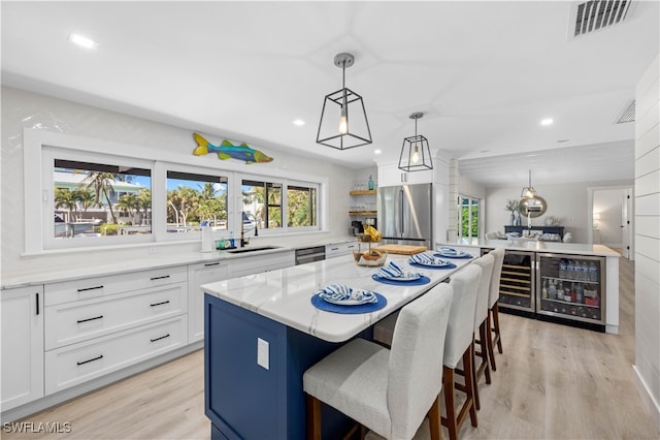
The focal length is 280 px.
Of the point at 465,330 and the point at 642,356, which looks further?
the point at 642,356

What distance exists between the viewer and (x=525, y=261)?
3.68 m

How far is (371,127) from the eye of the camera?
10.7ft

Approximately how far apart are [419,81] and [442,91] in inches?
12.3

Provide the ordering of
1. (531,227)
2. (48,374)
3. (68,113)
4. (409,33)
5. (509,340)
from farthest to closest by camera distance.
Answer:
1. (531,227)
2. (509,340)
3. (68,113)
4. (48,374)
5. (409,33)

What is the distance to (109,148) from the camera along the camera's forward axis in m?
2.68

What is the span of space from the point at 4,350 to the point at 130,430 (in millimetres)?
965

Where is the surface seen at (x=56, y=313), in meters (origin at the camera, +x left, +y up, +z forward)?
(1.94, -0.66, 2.00)

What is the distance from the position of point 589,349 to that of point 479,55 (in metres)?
2.95

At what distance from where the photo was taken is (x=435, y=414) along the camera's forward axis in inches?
50.4

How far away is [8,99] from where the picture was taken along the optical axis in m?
2.18

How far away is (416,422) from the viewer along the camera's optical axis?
44.9 inches

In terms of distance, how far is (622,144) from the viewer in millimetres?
4078

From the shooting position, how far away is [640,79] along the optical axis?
2057 millimetres

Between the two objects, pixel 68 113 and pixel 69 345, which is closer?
pixel 69 345

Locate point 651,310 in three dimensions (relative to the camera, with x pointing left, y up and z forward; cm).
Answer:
(-211, -59, 186)

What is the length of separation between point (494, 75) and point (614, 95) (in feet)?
4.15

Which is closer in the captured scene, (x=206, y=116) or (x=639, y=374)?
(x=639, y=374)

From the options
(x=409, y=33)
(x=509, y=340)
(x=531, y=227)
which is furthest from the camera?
(x=531, y=227)

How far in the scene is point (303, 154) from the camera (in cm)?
457

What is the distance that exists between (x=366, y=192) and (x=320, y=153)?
136 centimetres

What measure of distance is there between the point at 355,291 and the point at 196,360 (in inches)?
80.6

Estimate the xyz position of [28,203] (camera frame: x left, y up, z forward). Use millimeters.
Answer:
(2408, 128, 2262)
